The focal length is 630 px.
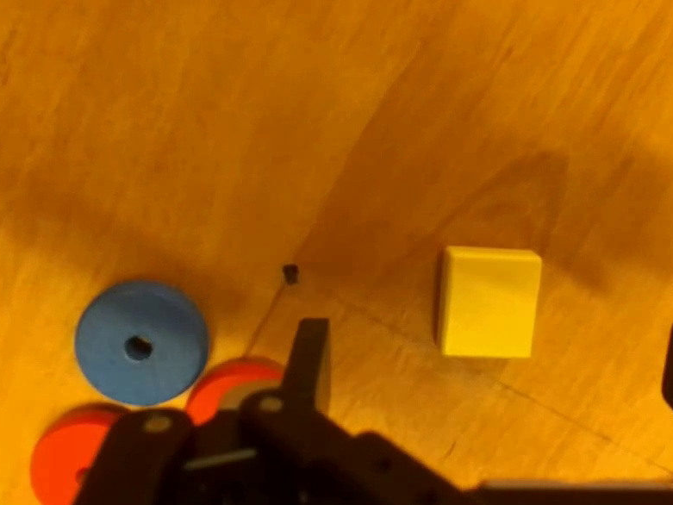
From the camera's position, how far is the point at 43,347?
20.1 centimetres

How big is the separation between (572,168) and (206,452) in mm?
136

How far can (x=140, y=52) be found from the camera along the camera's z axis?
181mm

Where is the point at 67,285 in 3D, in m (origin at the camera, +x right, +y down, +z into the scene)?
(-0.080, 0.010, 0.196)

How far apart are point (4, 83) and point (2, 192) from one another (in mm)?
31

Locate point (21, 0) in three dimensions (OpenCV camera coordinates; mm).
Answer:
(-84, -68, 178)

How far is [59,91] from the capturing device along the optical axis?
18.3cm

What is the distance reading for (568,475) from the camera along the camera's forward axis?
214 millimetres

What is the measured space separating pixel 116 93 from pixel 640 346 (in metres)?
0.180

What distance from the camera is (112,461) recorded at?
0.100 metres

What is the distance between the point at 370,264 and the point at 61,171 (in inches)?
3.68

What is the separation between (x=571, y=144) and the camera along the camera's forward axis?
0.187 metres

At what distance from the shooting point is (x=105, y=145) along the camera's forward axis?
0.187m

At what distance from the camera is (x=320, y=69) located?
0.182 metres

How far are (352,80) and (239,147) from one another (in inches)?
1.50

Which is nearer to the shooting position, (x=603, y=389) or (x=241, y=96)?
(x=241, y=96)

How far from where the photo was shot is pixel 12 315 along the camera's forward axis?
0.651 ft

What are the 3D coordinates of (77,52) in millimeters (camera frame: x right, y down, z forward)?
(-71, -55, 181)

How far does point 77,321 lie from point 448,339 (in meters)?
0.113
